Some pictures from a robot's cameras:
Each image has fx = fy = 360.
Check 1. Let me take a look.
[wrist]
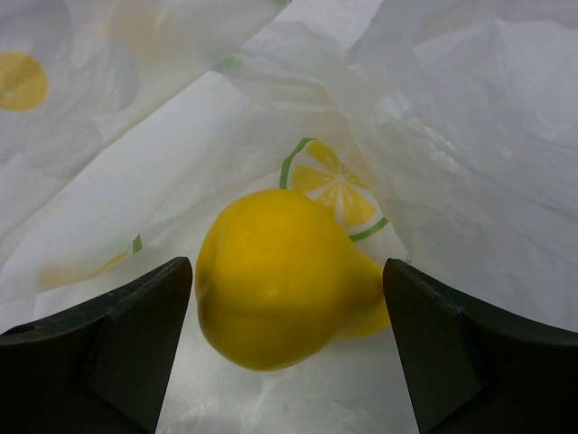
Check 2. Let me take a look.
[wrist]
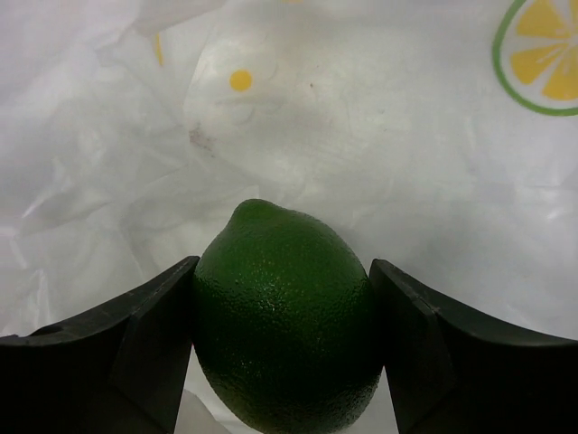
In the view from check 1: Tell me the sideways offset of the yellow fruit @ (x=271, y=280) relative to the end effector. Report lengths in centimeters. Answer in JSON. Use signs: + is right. {"right_cm": -0.5}
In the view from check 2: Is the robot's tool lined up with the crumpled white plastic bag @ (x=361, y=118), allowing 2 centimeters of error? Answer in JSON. {"estimate": false}
